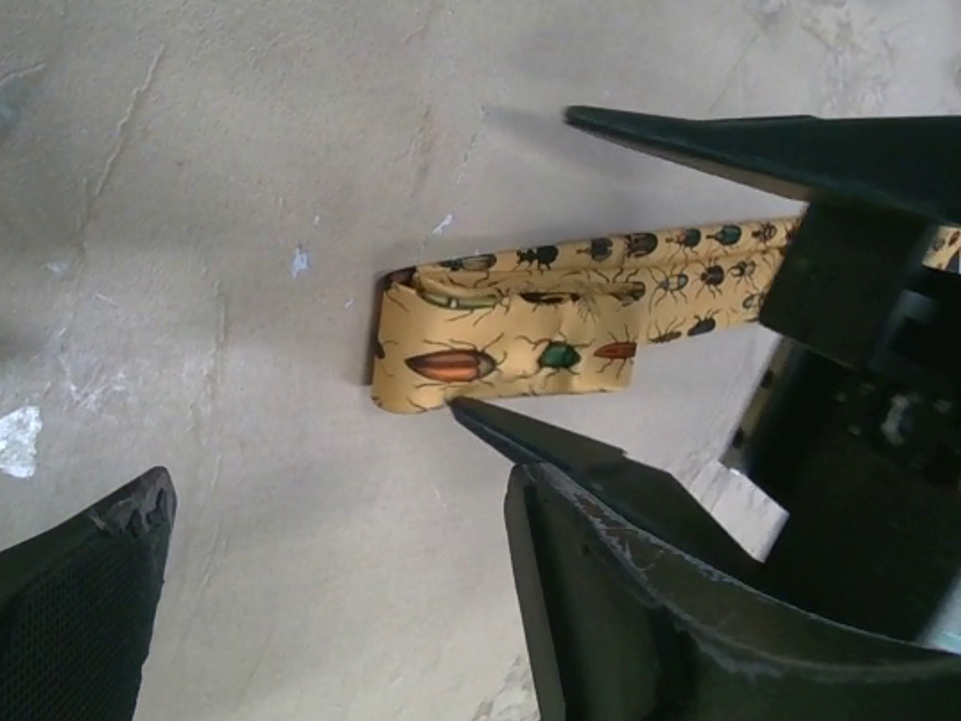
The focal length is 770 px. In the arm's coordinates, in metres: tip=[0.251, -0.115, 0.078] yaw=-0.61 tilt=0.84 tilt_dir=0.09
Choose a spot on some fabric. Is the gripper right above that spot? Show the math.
Fabric: at (524, 321)
Spot straight below the gripper: (187, 379)
Error right in the picture ~ 0.094 m
Error up in the picture ~ 0.005 m
Picture right, in the arm's axes = (cos(yaw), sin(yaw)) = (cos(-0.61), sin(-0.61)) = (0.820, -0.573)
Picture up, in the arm's axes = (-sin(yaw), cos(yaw)) = (0.573, 0.820)
Move = error right * picture right + error up * picture up = 0.094 * (0.820, -0.573) + 0.005 * (0.573, 0.820) = (0.080, -0.050) m
New position = tip + move = (0.251, -0.115) + (0.080, -0.050) = (0.331, -0.165) m
Length of the move = sqrt(0.080**2 + (-0.050)**2) = 0.094 m
Lined up (within 0.02 m)? 0.094 >= 0.02, so no
